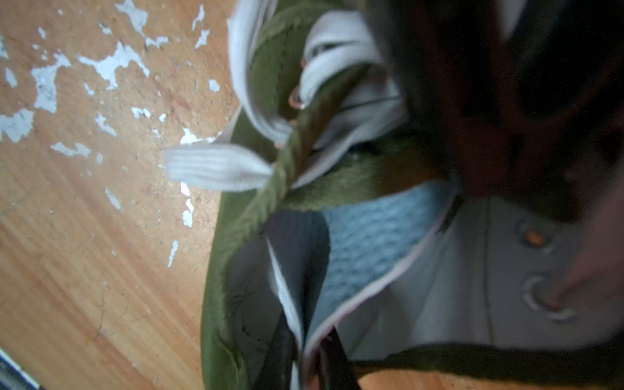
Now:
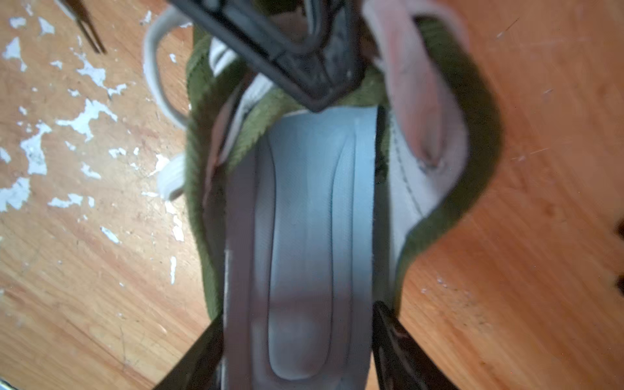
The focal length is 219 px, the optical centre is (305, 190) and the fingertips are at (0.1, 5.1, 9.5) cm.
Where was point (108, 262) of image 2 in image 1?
[103, 227]
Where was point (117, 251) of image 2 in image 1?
[117, 218]
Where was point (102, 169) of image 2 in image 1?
[120, 127]
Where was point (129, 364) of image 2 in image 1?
[104, 333]
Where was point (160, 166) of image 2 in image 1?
[184, 141]
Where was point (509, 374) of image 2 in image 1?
out of view
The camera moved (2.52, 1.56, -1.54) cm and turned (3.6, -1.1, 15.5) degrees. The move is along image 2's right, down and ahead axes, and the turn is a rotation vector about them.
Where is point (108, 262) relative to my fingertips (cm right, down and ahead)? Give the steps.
Same point in image 1: (103, 227)
Lens distortion: small
Corrected for the turn = (103, 227) rotated by (-3.6, 1.1, -15.5) degrees = (126, 293)
Disparity in y = 293 - 262 = 31 px
Pixels from centre = 293 - 190 = 103 px
Depth = (focal length × move down - pixels from centre × move ahead) / disparity = (219 × 1.56 - 103 × (-1.54)) / 31 = (341.64 - (-158.62)) / 31 = 500.26 / 31 = 16.1 cm
Right of the camera ≈ -14.5 cm
Down from the camera ≈ 5.0 cm
Offset = (right, down, depth) - fingertips = (-14.5, 5.0, 16.1) - (0.1, 5.1, 9.5) = (-14.6, -0.1, 6.6) cm
Would the fingertips close on that exact spot? no
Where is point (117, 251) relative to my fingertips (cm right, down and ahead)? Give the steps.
Same point in image 1: (117, 218)
Lens distortion: small, but non-square pixels can throw off triangulation
Estimated depth ≈ 15.2 cm
Right of the camera ≈ -13.0 cm
Down from the camera ≈ 4.0 cm
Offset = (right, down, depth) - fingertips = (-13.0, 4.0, 15.2) - (0.1, 5.1, 9.5) = (-13.1, -1.1, 5.7) cm
Would the fingertips close on that exact spot? no
